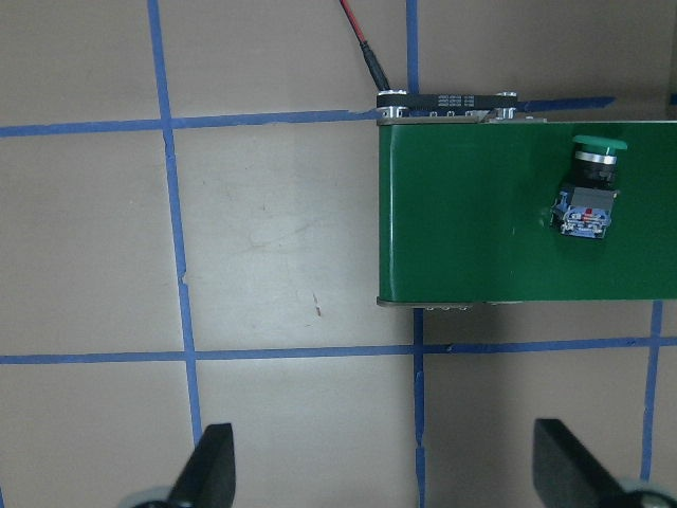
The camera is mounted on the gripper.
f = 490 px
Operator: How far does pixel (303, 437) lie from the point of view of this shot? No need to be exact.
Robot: about 21 in
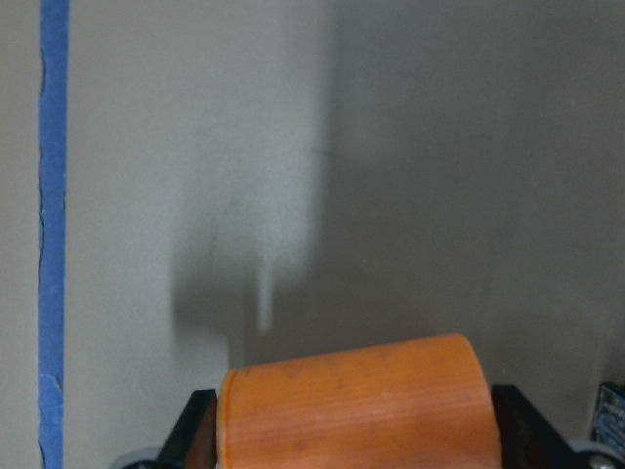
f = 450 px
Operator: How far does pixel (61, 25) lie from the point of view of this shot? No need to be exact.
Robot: about 6 in
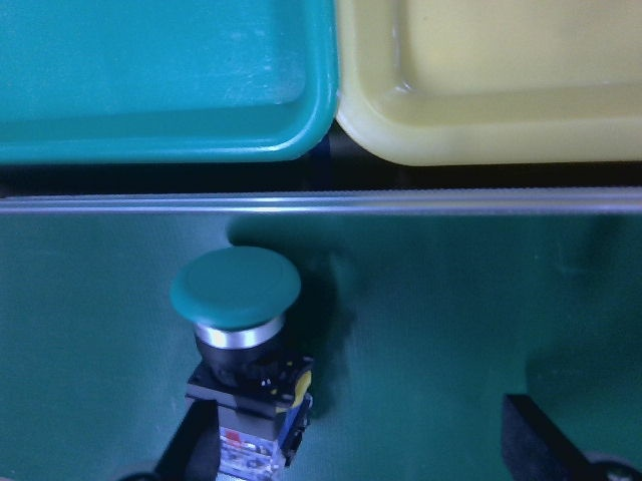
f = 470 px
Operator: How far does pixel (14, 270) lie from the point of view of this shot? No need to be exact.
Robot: about 8 in
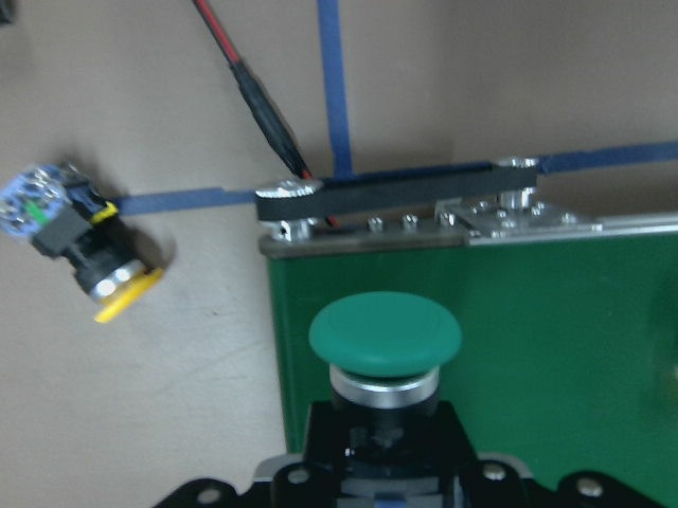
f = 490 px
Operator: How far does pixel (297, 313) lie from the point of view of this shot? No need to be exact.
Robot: about 8 in
